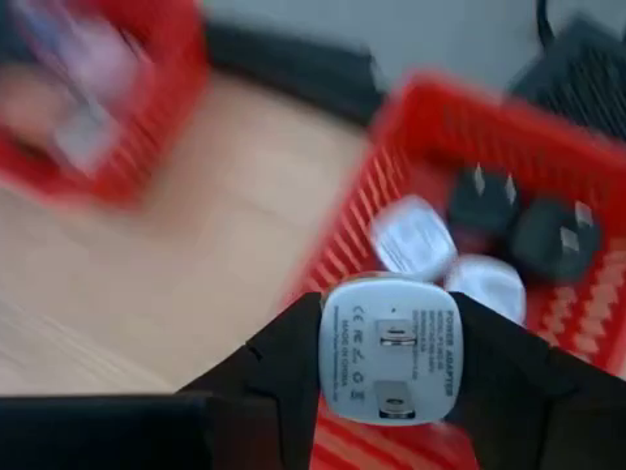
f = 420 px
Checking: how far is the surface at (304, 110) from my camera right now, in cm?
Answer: The camera is 23.2 centimetres from the surface at (304, 110).
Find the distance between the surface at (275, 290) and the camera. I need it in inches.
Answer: 8.3 inches, roughly.
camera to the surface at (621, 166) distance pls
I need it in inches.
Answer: 5.7 inches or so.
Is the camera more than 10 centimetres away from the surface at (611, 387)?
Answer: no
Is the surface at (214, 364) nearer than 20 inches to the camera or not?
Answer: yes
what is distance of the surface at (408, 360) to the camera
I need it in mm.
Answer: 81 millimetres.
